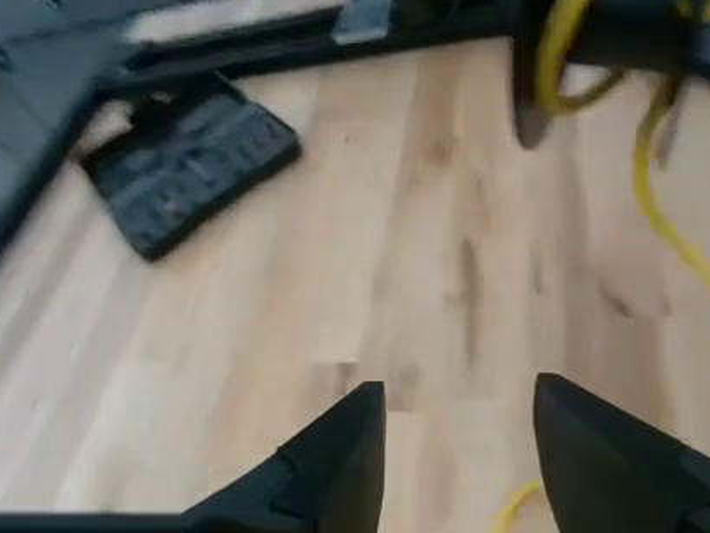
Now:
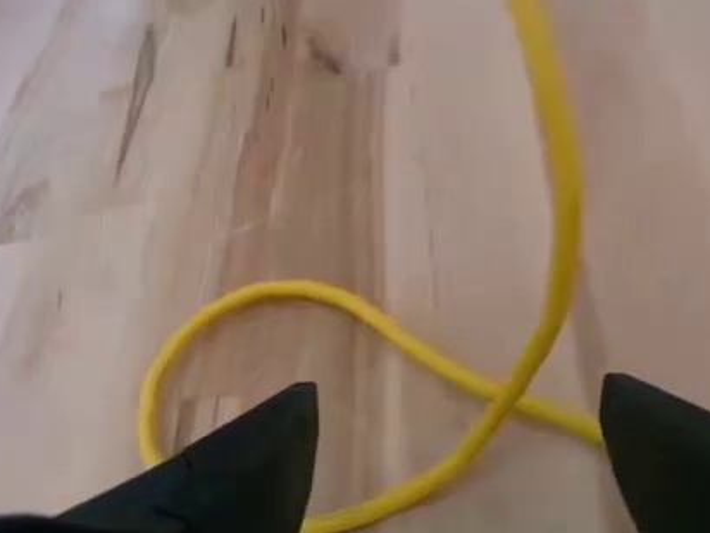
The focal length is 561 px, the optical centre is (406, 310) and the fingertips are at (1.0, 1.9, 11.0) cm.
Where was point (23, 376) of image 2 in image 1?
[438, 526]
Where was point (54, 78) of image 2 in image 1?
[397, 276]
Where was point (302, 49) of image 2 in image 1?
[594, 290]
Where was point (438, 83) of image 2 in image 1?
[703, 340]
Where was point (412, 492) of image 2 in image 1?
out of view
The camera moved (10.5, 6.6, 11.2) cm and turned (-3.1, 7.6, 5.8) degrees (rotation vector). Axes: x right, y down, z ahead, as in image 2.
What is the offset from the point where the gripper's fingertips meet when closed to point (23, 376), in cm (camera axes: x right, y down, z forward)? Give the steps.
In image 1: (438, 526)
Lens distortion: small
Without the rotation = (438, 526) rotated by (3.1, -7.6, -5.8) degrees = (383, 491)
Shift in x = 383 − 23 = 360 px
Pixels from centre = 383 − 406 = -23 px
Depth = (focal length × move right − pixels from centre × move ahead) / shift = (561 × 10.5 − (-23) × 11.2) / 360 = (5890.5 − (-257.6)) / 360 = 6148.1 / 360 = 17.1 cm
Right of the camera ≈ -11.8 cm
Down from the camera ≈ 2.1 cm
From the fingertips = (right, down, depth) − fingertips = (-11.8, 2.1, 17.1) − (1.0, 1.9, 11.0) = (-12.8, 0.2, 6.1) cm
Is that point where the fingertips would close? no
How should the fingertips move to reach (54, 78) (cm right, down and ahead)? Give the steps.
In image 1: (397, 276)
Lens distortion: small
Without the rotation = (397, 276) rotated by (3.1, -7.6, -5.8) degrees = (317, 250)
Shift in x = 317 − 54 = 263 px
Pixels from centre = 317 − 406 = -89 px
Depth = (focal length × move right − pixels from centre × move ahead) / shift = (561 × 10.5 − (-89) × 11.2) / 263 = (5890.5 − (-996.8)) / 263 = 6887.3 / 263 = 26.2 cm
Right of the camera ≈ -16.7 cm
Down from the camera ≈ -11.0 cm
From the fingertips = (right, down, depth) − fingertips = (-16.7, -11.0, 26.2) − (1.0, 1.9, 11.0) = (-17.7, -12.9, 15.2) cm
Is that point where the fingertips would close? no
